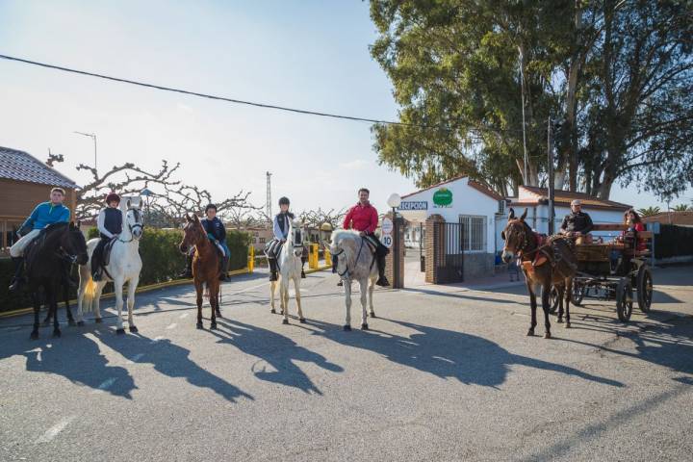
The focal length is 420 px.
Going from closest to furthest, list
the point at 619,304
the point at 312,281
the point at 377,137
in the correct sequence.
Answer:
the point at 619,304, the point at 312,281, the point at 377,137

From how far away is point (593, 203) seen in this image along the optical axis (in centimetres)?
2223

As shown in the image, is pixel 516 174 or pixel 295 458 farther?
pixel 516 174

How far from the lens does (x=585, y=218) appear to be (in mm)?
9352

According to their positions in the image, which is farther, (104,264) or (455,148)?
(455,148)

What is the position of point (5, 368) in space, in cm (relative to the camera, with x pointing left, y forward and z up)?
(473, 585, -190)

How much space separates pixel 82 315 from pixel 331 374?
6.38 m

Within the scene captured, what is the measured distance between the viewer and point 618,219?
23.6m

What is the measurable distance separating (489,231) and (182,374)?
14965 mm

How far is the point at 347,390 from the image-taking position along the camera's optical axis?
4.92 m

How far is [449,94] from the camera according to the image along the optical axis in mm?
26984

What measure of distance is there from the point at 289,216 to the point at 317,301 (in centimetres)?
337

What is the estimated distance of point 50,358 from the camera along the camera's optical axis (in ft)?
20.6

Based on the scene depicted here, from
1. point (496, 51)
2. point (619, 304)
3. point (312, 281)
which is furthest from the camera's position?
point (496, 51)

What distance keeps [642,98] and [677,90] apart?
1928 millimetres

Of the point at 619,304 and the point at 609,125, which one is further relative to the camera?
the point at 609,125

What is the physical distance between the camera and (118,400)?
4637 mm

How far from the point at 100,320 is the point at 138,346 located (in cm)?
281

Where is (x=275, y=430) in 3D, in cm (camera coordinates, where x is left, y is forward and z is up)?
(65, 391, -185)

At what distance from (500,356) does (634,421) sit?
2232 millimetres

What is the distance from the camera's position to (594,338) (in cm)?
728

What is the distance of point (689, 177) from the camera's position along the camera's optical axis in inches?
1130

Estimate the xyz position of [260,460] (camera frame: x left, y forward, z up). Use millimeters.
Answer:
(690, 3383, -1840)
